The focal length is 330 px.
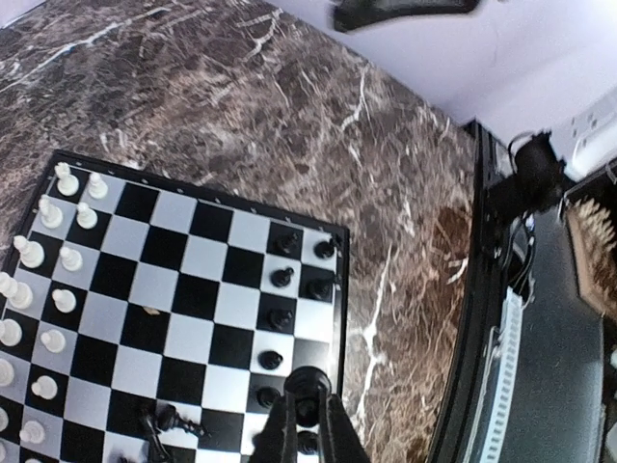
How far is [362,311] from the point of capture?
30.1 cm

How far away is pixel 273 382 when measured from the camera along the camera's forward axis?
0.749 feet

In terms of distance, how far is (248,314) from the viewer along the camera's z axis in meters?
0.24

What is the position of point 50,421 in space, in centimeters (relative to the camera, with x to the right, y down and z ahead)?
(-16.9, 12.7, 15.4)

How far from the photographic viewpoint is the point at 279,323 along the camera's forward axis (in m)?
0.24

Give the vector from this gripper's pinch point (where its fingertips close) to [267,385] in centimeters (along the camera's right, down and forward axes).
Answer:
(-2.6, 5.8, 13.3)

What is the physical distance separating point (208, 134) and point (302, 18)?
32.4 cm

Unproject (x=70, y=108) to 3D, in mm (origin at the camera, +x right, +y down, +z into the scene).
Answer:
(-233, -126, 264)

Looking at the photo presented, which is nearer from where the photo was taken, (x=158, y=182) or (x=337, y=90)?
(x=158, y=182)

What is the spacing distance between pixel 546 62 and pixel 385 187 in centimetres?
42.1

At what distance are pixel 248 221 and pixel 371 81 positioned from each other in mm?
333

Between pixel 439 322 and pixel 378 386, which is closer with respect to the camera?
pixel 378 386

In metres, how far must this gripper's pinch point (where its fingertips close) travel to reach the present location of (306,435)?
0.16

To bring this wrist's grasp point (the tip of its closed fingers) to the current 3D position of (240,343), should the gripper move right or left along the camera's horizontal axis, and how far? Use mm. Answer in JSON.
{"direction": "left", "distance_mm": 46}

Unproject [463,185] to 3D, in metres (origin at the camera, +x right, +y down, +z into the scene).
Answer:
(0.242, -0.070, 0.449)

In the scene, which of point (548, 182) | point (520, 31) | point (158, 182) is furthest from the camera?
point (520, 31)

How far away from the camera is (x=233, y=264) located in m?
0.26

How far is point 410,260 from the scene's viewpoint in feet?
1.14

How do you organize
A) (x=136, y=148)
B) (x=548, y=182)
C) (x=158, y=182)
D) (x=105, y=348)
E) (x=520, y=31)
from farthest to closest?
(x=520, y=31) → (x=548, y=182) → (x=136, y=148) → (x=158, y=182) → (x=105, y=348)

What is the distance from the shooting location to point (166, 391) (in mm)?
197

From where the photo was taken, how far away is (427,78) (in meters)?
0.55

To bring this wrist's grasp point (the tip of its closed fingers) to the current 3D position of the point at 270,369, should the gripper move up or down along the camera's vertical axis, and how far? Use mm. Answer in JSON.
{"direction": "down", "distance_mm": 47}

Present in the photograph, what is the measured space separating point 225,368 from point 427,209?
0.30 meters

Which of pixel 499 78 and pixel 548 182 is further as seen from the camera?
pixel 499 78

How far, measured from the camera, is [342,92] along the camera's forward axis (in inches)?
16.74

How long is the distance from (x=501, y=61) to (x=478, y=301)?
1.393 ft

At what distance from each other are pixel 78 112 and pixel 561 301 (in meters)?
0.76
